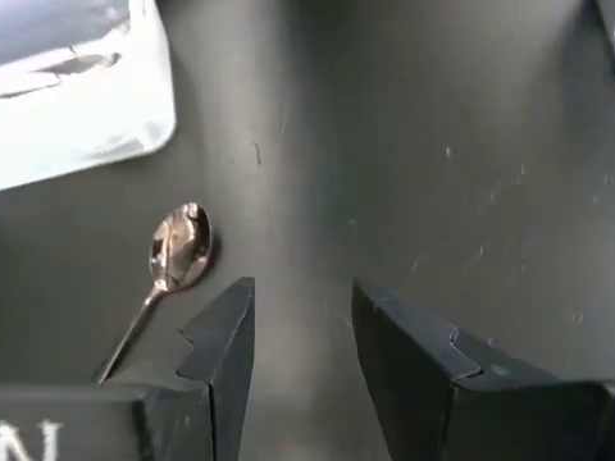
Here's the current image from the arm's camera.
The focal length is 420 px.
Tell me the distance from the viewpoint to the spot at <141, 74>.
A. 9.0 in
B. 4.2 in
A

the depth at the spot at <96, 49>?
A. 12.4 in
B. 27.0 in
C. 59.0 in
A

Please identify which of the spot at <167, 35> and the spot at <13, 350> is nearest the camera.
A. the spot at <167, 35>
B. the spot at <13, 350>
B

What's the 3D distance the spot at <13, 350> to the spot at <167, 35>?
A. 10.1 in
B. 21.7 in
C. 46.8 in
A

From the spot at <141, 74>, how far is the spot at <358, 211>?
A. 17.7 in
B. 5.9 in
C. 12.3 in
D. 8.5 in
B

Estimate the distance from the camera to the spot at <85, 337>.
A. 18.6 in
B. 4.8 in
C. 9.5 in
C

How far back from the lens is the spot at <358, 211>?
A. 10.1 in
B. 17.0 in
A

How far away from the viewer does the spot at <500, 86> sit?
A. 16.4 in
B. 11.1 in
B

